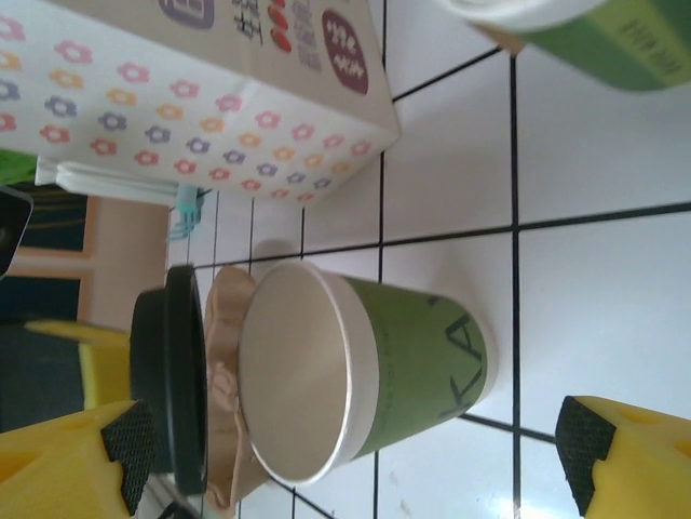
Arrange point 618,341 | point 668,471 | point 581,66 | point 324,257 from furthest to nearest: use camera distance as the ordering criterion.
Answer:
point 324,257 → point 618,341 → point 581,66 → point 668,471

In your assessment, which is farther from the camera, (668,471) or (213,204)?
(213,204)

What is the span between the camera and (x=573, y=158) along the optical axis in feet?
0.64

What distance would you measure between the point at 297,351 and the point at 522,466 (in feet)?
0.40

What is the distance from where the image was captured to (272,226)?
1.373 feet

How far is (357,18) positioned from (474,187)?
0.17 meters

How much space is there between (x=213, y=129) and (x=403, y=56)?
140 mm

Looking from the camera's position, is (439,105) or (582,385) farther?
(439,105)

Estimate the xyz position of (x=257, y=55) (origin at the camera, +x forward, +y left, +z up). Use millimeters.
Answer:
(224, 46, 110)

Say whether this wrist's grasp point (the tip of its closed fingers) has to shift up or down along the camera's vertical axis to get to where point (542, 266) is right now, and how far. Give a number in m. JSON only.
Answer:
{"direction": "up", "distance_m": 0.033}

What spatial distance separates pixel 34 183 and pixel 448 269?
2.231ft

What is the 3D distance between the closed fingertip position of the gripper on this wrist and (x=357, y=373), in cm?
5.1

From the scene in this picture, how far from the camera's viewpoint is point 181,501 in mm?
558

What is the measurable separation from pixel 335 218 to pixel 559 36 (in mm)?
232

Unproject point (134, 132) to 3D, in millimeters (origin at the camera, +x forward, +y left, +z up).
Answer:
(242, 120, 75)

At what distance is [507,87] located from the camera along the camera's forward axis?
22.6 centimetres

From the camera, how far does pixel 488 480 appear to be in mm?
218

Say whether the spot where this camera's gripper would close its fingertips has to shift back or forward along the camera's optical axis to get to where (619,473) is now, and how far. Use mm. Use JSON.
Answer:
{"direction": "back", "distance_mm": 20}

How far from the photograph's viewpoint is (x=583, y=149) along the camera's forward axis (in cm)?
19.3

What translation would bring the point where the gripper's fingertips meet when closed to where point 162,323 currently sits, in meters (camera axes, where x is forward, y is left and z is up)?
(0.054, 0.065, 0.014)

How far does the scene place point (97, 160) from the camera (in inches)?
10.18

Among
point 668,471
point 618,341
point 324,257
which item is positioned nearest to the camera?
point 668,471

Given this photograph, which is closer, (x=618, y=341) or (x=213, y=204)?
(x=618, y=341)

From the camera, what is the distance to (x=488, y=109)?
23.4 centimetres

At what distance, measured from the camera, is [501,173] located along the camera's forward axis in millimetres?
226

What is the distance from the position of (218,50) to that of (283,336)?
0.14 m

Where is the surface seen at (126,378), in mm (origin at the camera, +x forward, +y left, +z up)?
(180, 93, -49)
